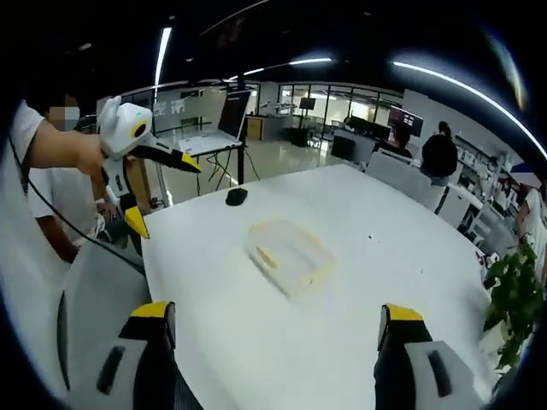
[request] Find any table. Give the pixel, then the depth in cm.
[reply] 384,256, 43.9 cm
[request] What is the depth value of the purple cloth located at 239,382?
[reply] I don't see the purple cloth anywhere in the frame.
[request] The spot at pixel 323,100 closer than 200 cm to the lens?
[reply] no
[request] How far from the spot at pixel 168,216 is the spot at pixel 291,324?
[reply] 48.3 cm or so.
